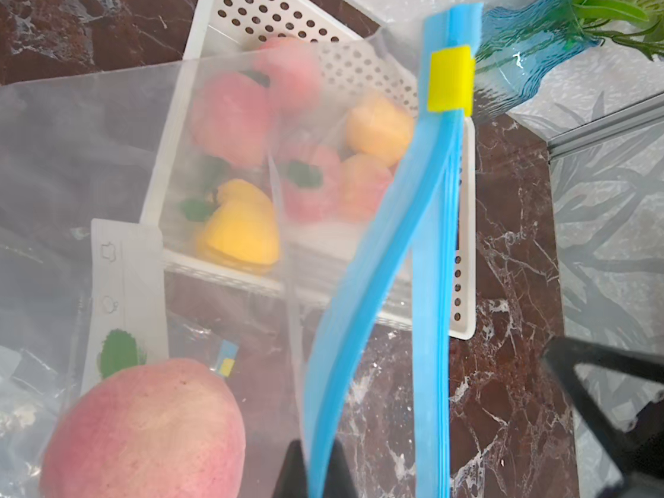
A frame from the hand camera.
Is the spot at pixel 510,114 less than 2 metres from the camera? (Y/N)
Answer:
Y
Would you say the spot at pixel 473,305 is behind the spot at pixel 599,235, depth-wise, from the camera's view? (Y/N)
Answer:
N
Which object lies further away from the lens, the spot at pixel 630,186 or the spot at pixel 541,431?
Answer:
spot at pixel 630,186
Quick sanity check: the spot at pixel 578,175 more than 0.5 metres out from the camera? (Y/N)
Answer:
Y
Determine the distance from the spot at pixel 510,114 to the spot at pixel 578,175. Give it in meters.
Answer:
0.200
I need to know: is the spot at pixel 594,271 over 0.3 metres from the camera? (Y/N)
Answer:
Y
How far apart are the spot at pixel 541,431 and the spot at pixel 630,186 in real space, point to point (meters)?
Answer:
0.454
